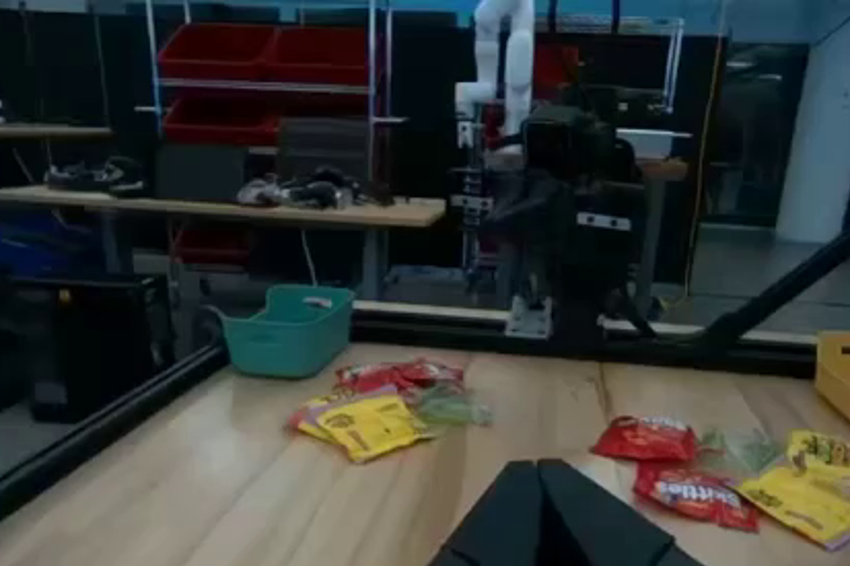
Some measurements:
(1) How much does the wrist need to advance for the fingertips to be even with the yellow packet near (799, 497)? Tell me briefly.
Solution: Roughly 31.3 cm ahead of the tips.
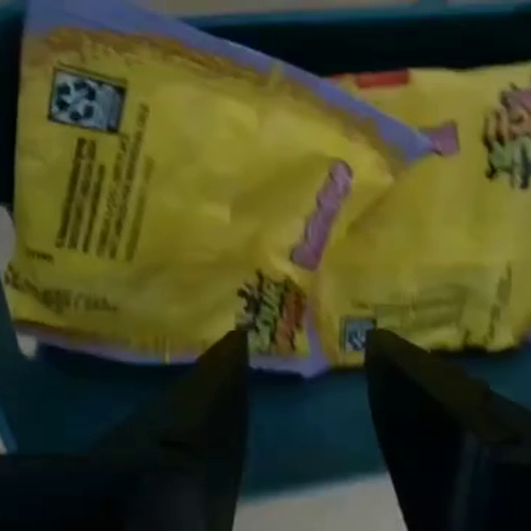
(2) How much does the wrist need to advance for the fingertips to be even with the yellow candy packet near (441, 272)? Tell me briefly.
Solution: Roughly 1.7 cm ahead of the tips.
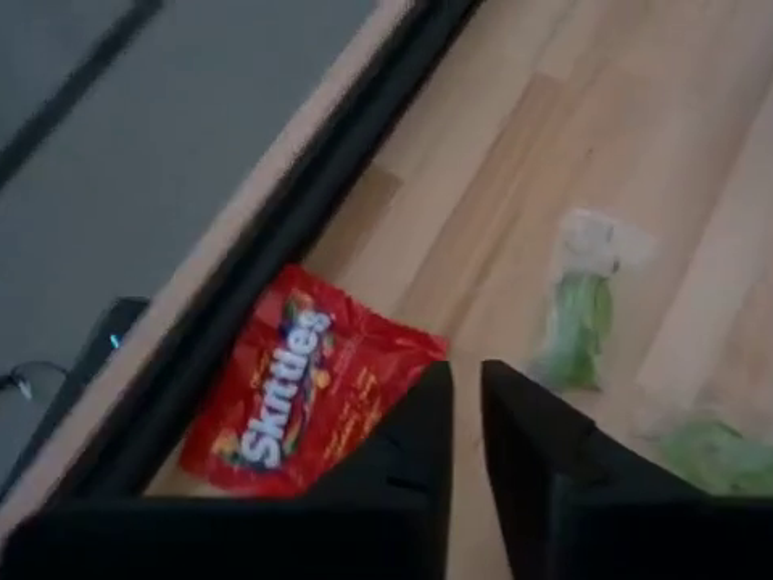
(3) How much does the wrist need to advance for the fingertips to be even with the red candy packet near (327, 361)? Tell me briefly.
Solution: Roughly 7.1 cm ahead of the tips.
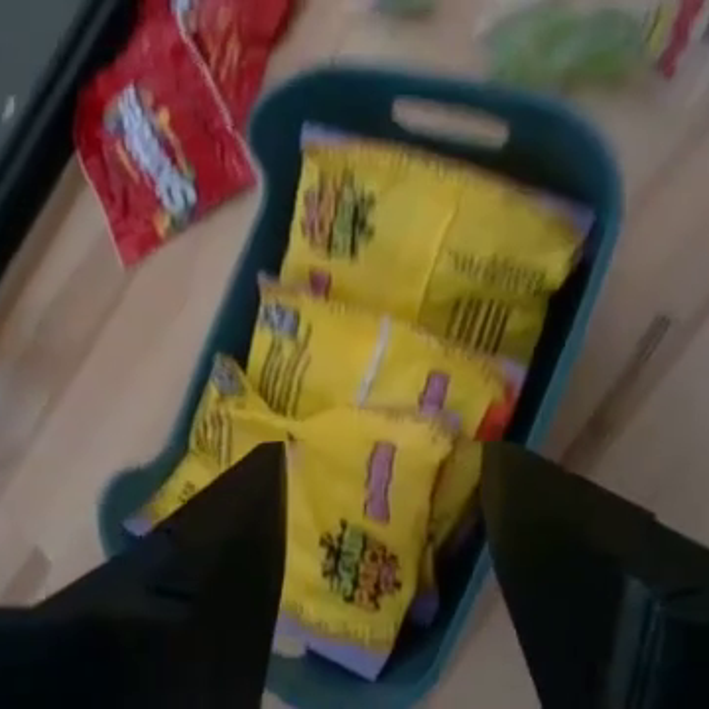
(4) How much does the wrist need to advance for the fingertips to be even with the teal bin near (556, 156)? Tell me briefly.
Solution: Roughly 6.4 cm ahead of the tips.
